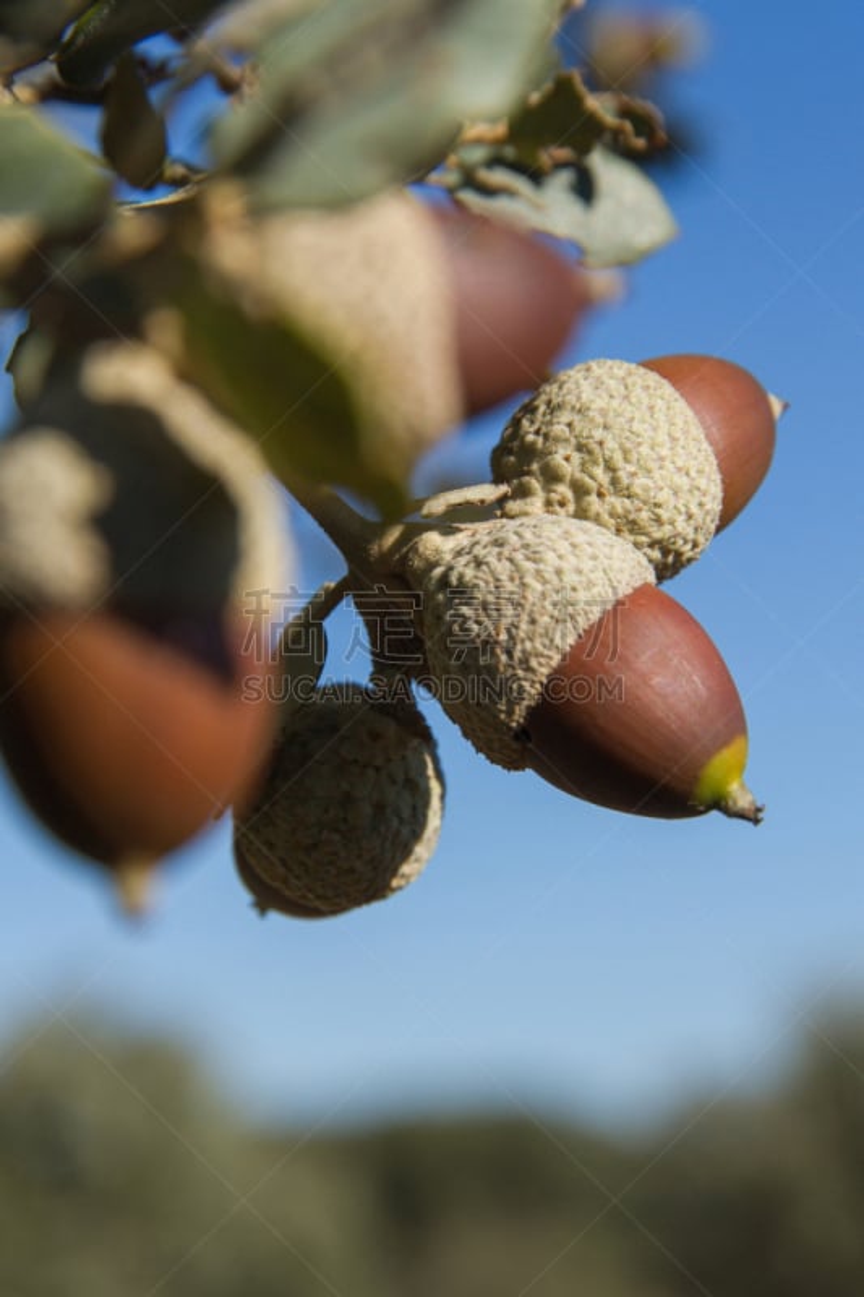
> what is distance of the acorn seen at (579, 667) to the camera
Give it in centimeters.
15.3 centimeters.
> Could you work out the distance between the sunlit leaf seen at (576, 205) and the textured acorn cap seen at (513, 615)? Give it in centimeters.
3.6 centimeters.
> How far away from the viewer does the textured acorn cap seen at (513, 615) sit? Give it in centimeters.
15.4 centimeters.
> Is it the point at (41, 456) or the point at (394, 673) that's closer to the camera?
The point at (41, 456).
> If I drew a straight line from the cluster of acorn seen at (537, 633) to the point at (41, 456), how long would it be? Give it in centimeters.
5.4 centimeters.
